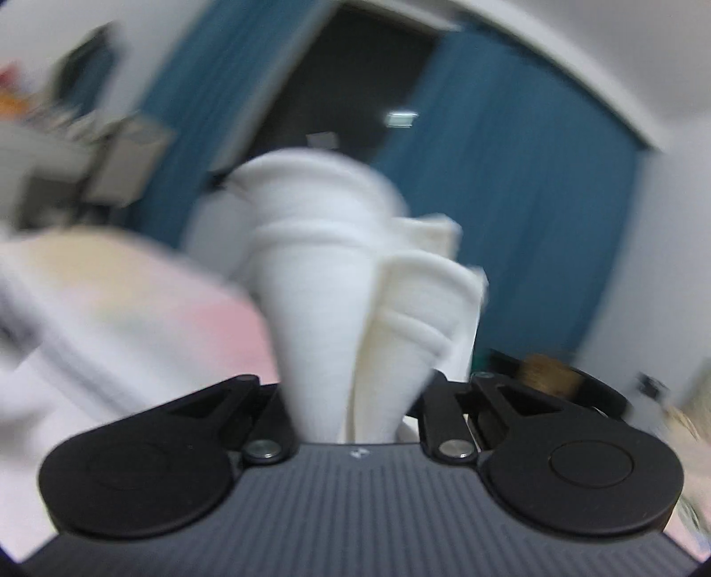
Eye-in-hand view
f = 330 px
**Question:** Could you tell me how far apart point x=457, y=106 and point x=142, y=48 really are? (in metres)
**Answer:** It comes to 1.898 metres.

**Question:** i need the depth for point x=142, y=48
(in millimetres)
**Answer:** The depth is 1265 millimetres.

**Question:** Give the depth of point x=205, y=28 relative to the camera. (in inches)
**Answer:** 58.9 inches from the camera.

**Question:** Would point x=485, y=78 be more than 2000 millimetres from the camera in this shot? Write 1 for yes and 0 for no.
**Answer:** 0

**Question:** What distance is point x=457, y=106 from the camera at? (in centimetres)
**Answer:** Approximately 148.5 centimetres.

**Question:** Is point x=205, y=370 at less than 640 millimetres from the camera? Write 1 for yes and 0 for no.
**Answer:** 1

